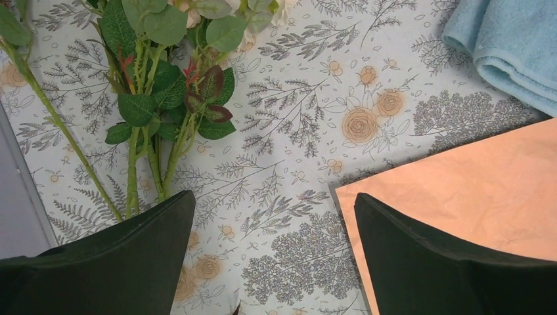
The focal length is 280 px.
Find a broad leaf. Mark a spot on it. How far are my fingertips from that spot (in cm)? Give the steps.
Where the fingertips would meet: pixel (275, 196), depth ≈ 14.9 cm
Broad leaf: pixel (226, 27), depth ≈ 25.8 cm
Ahead = object depth − fingertip depth = 25.8 − 14.9 = 10.9 cm
Right of the fingertips ≈ -4.6 cm
Down from the fingertips ≈ -14.1 cm
Straight-line distance = √(ahead² + right² + down²) = √(10.9² + (-4.6)² + (-14.1)²) = 18.4 cm
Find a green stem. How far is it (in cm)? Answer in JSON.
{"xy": [25, 68], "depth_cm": 29.0}
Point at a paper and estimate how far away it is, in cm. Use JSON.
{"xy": [476, 190], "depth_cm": 31.2}
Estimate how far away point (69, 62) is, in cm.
31.5
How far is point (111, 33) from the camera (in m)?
0.244
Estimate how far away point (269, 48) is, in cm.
30.9
